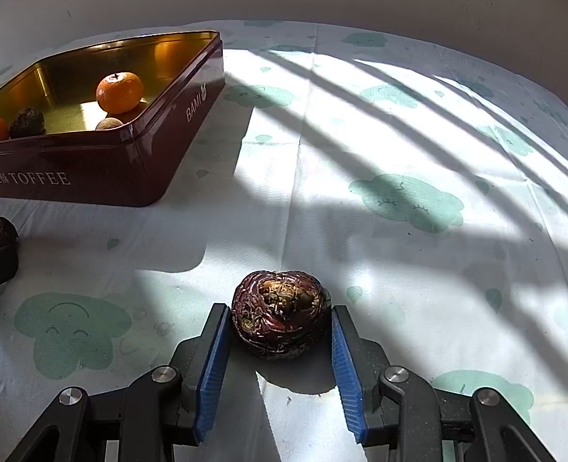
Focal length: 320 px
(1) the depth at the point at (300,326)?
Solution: The point at (300,326) has a depth from the camera of 104 mm.
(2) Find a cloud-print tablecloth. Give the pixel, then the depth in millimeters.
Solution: (411,204), 173 mm
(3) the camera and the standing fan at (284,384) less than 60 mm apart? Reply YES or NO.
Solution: This image doesn't seem to have a standing fan in it.
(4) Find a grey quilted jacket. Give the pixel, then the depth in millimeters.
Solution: The camera can't see the grey quilted jacket from here.
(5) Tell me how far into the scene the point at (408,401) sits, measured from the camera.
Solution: Measured from the camera, the point at (408,401) is 64 mm away.
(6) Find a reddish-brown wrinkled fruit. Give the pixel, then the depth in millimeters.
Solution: (280,320), 104 mm
